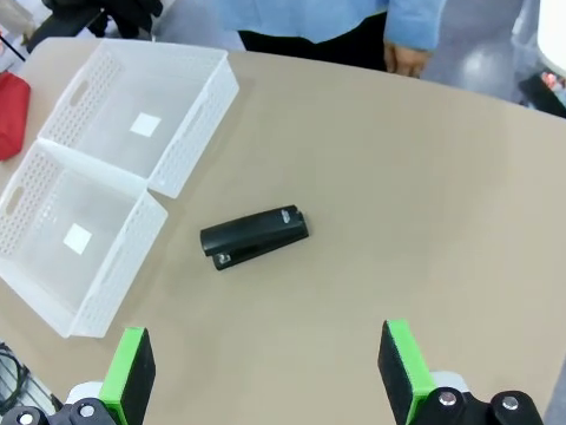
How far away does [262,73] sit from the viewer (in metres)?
0.615

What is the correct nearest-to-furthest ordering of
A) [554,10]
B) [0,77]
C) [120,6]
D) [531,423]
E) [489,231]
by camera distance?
1. [531,423]
2. [489,231]
3. [554,10]
4. [0,77]
5. [120,6]

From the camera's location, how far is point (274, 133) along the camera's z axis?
56.3 centimetres

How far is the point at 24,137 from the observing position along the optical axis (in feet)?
2.510

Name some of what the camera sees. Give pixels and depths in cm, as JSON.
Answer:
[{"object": "stapler", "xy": [252, 237], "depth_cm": 46.3}]

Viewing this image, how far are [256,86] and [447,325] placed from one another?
41.5cm

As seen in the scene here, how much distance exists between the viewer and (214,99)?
1.844 feet

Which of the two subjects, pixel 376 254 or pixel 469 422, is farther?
pixel 376 254

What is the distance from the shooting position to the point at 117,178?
0.553m

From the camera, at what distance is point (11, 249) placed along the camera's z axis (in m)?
0.620

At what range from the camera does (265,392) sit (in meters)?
0.434

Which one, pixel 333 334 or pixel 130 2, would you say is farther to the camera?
pixel 130 2

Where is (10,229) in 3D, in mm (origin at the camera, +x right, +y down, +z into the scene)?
(-454, 29, 612)

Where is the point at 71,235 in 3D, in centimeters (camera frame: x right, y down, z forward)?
(-32.7, 3.6, 60.7)

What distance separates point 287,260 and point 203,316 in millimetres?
121

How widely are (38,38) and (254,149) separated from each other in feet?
6.994

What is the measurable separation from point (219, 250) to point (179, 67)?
329 mm

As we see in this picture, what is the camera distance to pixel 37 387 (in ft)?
2.247
